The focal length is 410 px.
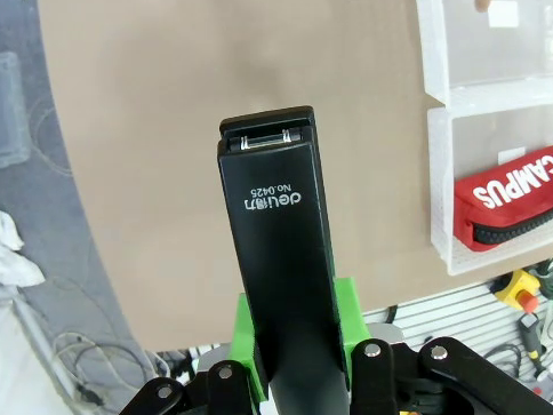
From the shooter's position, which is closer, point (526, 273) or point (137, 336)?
point (137, 336)

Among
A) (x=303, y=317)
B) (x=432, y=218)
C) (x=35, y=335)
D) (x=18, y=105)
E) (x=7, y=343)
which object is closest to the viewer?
(x=303, y=317)

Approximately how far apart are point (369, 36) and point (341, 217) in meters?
0.23

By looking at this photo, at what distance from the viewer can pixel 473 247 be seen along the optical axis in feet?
1.60

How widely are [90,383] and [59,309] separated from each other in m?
0.46

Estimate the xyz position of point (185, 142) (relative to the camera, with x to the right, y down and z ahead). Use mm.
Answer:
(-104, -74, 463)

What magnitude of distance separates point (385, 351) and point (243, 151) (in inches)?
2.59

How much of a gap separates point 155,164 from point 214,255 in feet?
0.46

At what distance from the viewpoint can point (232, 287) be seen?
1.795 ft

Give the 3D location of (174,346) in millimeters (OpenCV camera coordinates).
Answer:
(-151, 206, 578)

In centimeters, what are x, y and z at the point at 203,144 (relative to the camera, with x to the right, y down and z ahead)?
(-8.3, -7.2, 46.7)

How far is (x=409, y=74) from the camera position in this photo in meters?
0.46

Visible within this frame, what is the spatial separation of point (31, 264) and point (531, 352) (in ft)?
5.67

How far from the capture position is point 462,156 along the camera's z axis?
514mm

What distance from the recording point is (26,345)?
4.978 feet

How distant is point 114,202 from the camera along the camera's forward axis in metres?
0.48

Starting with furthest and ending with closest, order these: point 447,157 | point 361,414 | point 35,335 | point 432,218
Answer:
point 35,335 > point 432,218 > point 447,157 > point 361,414

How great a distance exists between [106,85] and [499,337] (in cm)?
95.6

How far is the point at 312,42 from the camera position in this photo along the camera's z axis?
0.44 m

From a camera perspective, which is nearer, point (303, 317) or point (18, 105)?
point (303, 317)

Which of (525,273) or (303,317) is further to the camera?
(525,273)

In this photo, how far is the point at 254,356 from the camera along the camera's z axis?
4.57 inches

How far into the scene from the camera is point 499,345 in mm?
871
